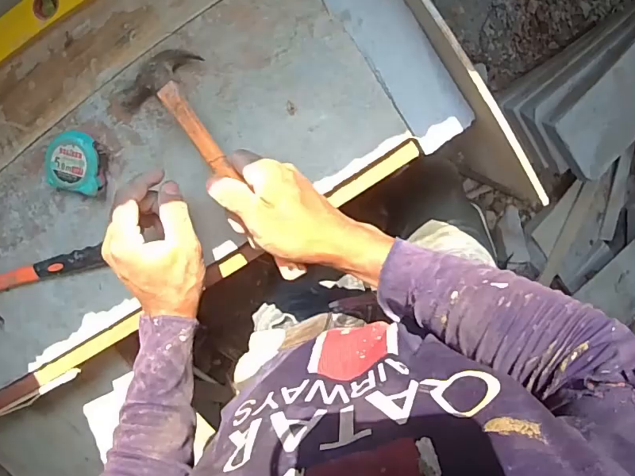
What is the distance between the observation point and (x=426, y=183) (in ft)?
2.707

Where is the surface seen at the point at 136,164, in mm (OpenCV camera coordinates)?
(-195, -76, 498)

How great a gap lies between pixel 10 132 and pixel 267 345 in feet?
1.326

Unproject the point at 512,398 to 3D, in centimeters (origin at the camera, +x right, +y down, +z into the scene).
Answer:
(11.7, 9.9, 26.6)

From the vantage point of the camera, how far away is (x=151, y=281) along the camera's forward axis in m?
0.395

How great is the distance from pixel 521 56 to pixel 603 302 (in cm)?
79.1

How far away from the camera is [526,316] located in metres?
0.350

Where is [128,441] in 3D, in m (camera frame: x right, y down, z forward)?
(-0.166, 0.190, 0.392)

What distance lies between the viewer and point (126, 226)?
391mm

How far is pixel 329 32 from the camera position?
0.471 m

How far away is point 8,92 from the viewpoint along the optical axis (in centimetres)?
46.5

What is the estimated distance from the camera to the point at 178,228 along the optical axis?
0.414 metres

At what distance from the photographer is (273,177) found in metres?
0.412

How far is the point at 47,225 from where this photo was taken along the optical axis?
51.5 cm

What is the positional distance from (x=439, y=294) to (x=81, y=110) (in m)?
0.414
